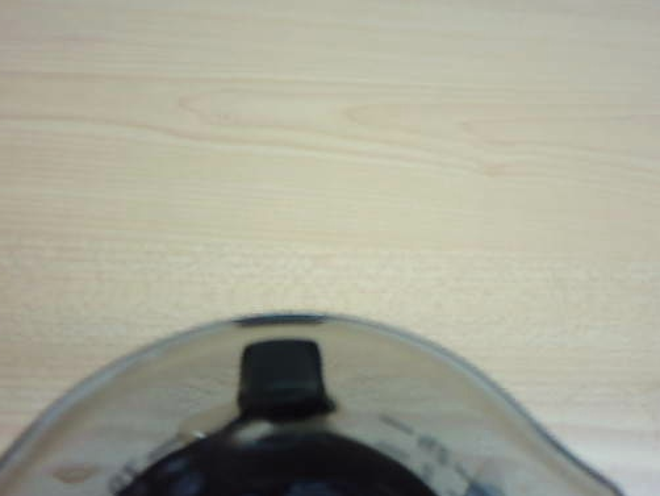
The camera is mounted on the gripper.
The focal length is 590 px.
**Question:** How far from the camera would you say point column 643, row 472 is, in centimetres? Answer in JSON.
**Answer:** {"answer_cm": 12.9}

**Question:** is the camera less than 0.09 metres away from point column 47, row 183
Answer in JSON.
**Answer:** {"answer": false}

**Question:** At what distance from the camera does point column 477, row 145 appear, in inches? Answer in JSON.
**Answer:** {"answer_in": 9.4}

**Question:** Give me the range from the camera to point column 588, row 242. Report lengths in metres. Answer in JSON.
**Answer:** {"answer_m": 0.193}

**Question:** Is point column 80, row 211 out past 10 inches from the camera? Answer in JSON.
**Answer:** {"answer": false}

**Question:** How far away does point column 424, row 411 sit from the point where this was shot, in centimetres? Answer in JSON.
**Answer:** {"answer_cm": 9.8}

